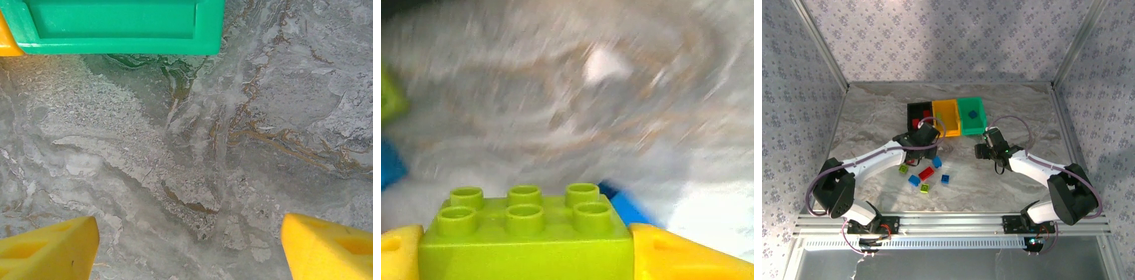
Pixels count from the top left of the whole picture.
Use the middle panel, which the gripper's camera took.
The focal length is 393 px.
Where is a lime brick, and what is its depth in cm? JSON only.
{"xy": [525, 243], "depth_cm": 8.0}
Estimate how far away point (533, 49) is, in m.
0.187
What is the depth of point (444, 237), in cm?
8.4
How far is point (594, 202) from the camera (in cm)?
9.2
